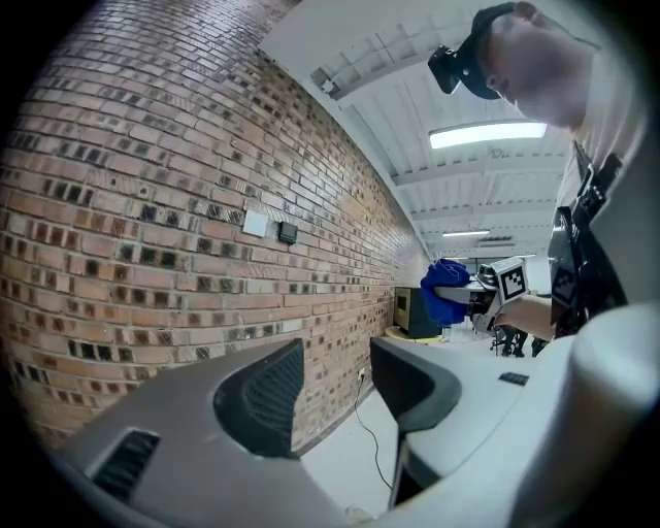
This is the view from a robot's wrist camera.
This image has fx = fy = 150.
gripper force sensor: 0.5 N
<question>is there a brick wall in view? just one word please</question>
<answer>yes</answer>
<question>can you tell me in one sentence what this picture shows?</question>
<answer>a wide fisheye view past two dark-padded gripper jaws toward a long brick wall, with a person in a cap on the right and a blue cloth held out in front of them.</answer>
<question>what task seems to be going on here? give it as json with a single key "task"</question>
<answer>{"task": "handling a blue cloth"}</answer>
<question>What's the z-distance of the panel located at x=289, y=234 from the camera, in millimeters? Number only.</question>
<answer>687</answer>
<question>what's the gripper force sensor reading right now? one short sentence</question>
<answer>the gripper force sensor reads 0.5 N.</answer>
